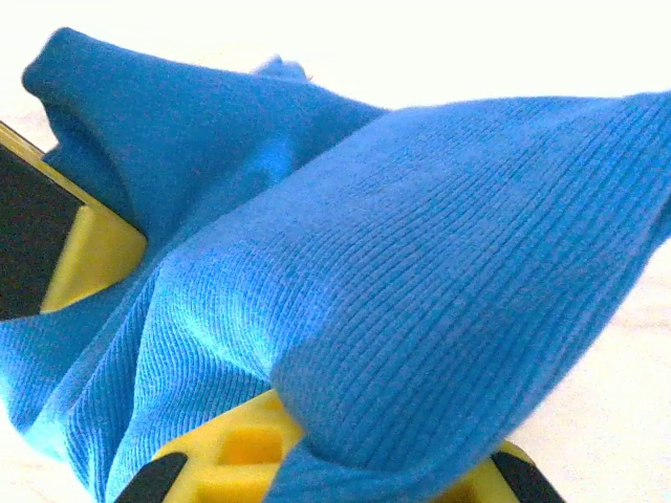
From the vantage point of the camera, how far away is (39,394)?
136mm

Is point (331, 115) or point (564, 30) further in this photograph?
point (564, 30)

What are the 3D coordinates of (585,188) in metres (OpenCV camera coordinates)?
(0.043, -0.011, 0.069)

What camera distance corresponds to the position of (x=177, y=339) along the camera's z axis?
10.4 centimetres

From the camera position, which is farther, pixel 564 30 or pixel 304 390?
pixel 564 30

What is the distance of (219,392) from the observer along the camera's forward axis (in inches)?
3.89

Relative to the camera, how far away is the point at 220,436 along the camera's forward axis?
0.223ft

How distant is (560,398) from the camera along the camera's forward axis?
5.69 inches

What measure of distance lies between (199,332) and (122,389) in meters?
0.042

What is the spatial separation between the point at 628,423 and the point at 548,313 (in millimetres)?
114

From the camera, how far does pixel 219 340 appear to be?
0.304 feet

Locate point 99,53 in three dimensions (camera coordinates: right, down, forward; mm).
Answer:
(-79, -68, 139)

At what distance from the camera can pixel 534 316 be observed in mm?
61

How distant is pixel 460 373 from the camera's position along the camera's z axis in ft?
0.196

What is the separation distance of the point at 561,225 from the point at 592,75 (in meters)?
0.133

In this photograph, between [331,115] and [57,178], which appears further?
[331,115]

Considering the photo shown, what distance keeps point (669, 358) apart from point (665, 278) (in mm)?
28

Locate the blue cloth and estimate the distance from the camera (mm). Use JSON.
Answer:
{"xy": [419, 240], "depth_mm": 72}
